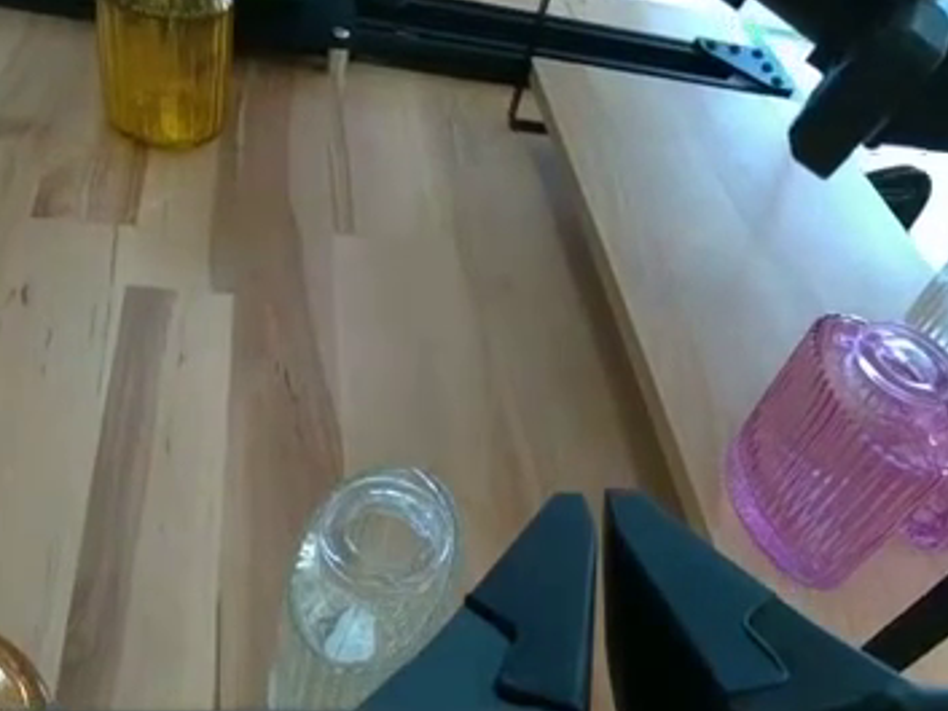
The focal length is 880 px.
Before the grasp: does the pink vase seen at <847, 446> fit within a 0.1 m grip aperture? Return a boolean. True
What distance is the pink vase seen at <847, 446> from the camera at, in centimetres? 26.5 cm.
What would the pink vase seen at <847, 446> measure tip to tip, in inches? 3.4 in.
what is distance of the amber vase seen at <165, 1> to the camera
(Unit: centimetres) 39.3 cm.
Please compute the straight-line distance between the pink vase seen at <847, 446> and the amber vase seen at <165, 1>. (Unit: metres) 0.347 m.
